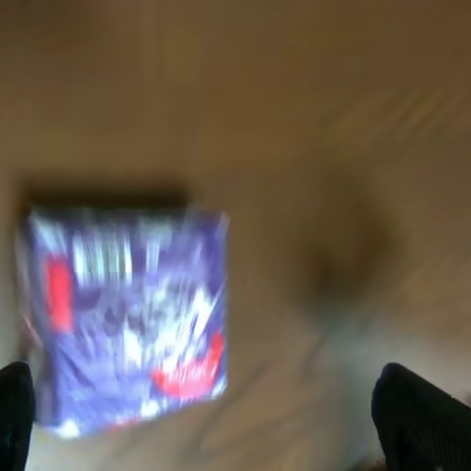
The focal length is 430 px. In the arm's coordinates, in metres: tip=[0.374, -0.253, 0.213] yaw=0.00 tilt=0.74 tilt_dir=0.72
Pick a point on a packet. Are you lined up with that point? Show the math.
Packet: pixel (123, 321)
Spot straight below the gripper: (8, 287)
Offset right in the picture: about 0.056 m
Offset up in the picture: about -0.018 m
Picture right, in the arm's axes = (cos(yaw), sin(yaw)) = (cos(0.00), sin(0.00)) = (1.000, 0.000)
Picture up, in the arm's axes = (-sin(yaw), cos(yaw)) = (0.000, 1.000)
Move = offset right * picture right + offset up * picture up = 0.056 * (1.000, 0.000) + (-0.018) * (0.000, 1.000) = (0.056, -0.018) m
Target = tip + move = (0.374, -0.253) + (0.056, -0.018) = (0.430, -0.271) m
Length of the move = sqrt(0.056^2 + (-0.018)^2) = 0.059 m
Lined up (within 0.02 m)? 0.059 >= 0.02, so no
